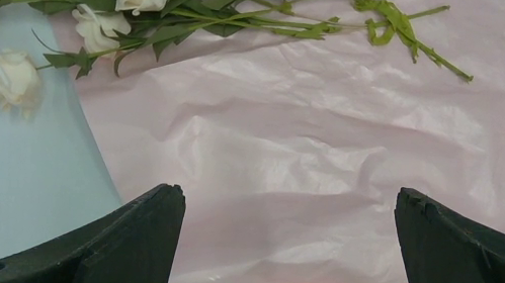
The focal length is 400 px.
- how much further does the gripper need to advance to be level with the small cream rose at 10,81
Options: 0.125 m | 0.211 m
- 0.125 m
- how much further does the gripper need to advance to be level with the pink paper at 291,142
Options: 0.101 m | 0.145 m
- 0.145 m
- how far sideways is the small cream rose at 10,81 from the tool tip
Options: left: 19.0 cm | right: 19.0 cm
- left: 19.0 cm
